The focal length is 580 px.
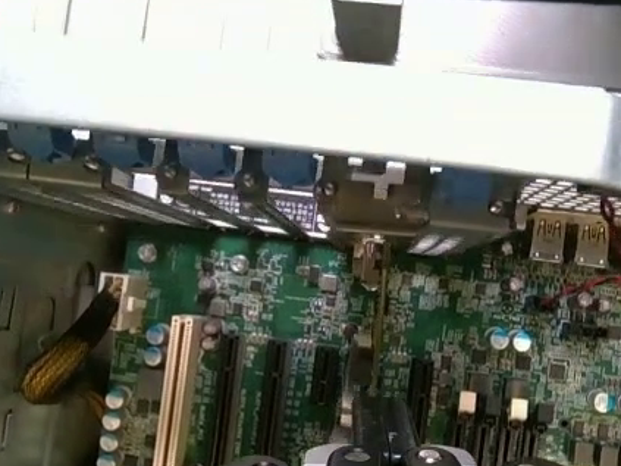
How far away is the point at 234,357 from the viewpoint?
0.242 m

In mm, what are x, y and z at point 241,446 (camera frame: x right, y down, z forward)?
(-30, 92, 246)

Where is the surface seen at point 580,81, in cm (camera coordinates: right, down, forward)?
(12.5, -7.0, 26.5)

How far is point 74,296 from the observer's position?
23.7cm

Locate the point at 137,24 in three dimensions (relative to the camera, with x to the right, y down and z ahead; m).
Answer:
(-0.085, -0.102, 0.293)

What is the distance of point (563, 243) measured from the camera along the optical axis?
0.227 m

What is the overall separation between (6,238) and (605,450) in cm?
24.0

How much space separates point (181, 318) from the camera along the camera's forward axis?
0.794ft

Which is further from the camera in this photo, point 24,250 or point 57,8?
point 57,8

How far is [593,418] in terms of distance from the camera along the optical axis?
233mm

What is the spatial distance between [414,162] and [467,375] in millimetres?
164

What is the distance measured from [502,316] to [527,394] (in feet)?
0.111

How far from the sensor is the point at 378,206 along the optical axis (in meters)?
0.141

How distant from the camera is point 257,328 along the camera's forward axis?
0.251m

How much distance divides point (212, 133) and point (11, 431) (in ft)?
0.517

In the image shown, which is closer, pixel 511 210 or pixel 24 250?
pixel 511 210

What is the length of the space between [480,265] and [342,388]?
0.079 metres

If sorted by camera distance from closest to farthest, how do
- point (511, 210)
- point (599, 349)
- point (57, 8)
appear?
point (511, 210), point (599, 349), point (57, 8)

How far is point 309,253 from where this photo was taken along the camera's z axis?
0.253 metres

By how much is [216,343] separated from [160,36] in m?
0.154

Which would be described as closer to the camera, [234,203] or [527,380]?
[234,203]

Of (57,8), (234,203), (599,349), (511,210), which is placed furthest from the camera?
(57,8)

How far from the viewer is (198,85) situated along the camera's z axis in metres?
0.104
